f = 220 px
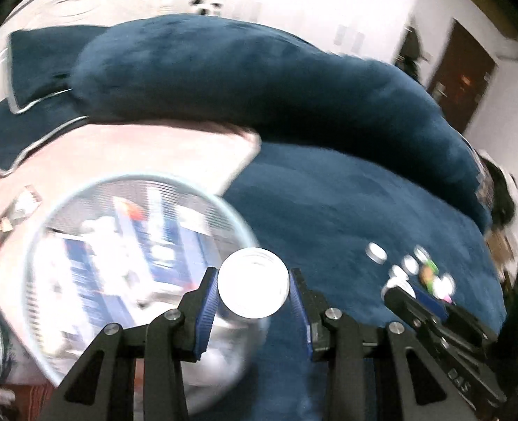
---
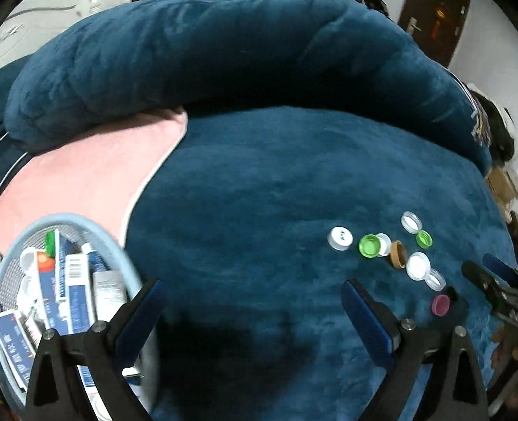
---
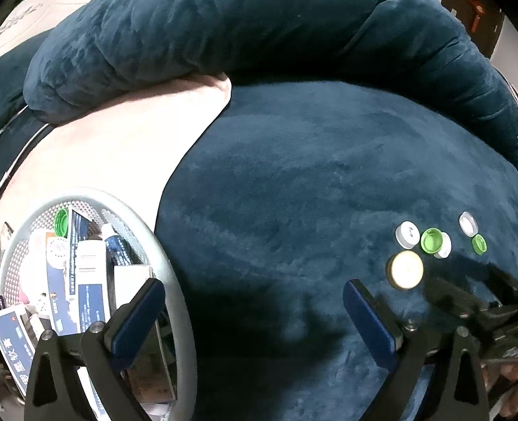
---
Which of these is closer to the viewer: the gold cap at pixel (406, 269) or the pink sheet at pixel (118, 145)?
gold cap
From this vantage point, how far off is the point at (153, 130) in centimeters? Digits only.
29.1
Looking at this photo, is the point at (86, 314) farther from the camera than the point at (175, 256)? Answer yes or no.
no
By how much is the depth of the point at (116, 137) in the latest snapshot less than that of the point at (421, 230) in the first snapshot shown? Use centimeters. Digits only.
14.1
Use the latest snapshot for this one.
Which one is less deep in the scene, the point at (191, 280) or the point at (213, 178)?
point at (191, 280)
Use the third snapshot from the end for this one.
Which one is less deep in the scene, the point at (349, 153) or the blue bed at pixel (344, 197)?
blue bed at pixel (344, 197)
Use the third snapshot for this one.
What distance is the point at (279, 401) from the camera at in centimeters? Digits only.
13.2
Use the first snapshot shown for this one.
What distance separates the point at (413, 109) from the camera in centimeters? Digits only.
44.0
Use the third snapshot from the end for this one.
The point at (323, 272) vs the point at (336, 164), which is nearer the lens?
point at (323, 272)
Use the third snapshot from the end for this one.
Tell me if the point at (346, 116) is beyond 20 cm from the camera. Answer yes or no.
yes
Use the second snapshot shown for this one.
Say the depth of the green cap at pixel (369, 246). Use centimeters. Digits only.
25.4
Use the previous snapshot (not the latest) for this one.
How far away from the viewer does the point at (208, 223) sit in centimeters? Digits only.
26.8
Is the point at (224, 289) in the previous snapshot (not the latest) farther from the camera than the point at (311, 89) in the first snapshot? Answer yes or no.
no
